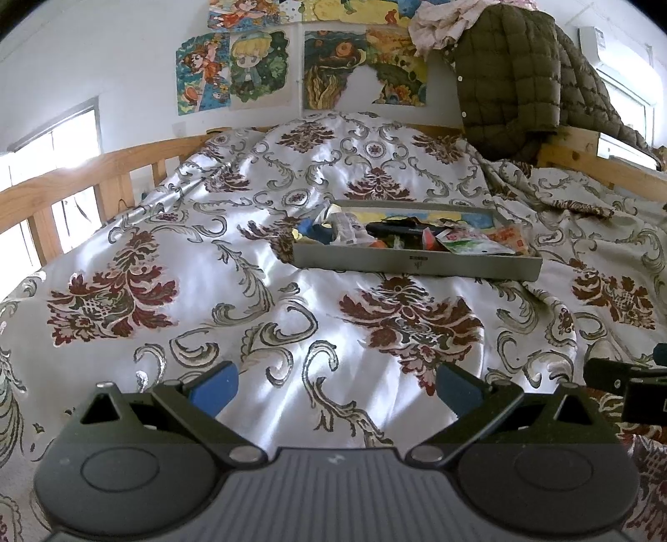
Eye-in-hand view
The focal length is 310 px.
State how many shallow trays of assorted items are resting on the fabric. One
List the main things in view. Patterned bedspread, tray of assorted items, wooden rails, colourful pictures, quilted dark green jacket, pink cloth, windows, air conditioner, black gripper
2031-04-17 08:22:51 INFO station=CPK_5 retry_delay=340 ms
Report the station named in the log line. CPK_5
Less than 200 centimetres between the lens and the point at (427, 82)? Write 1 for yes and 0 for no. 1
how far away is the patterned bedspread at (234, 317) from the camera in this shot 30.6 centimetres
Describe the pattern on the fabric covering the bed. It has dark red floral motifs and curling scrolls on a shiny, pale background.
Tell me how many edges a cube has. A cube has 12 edges.
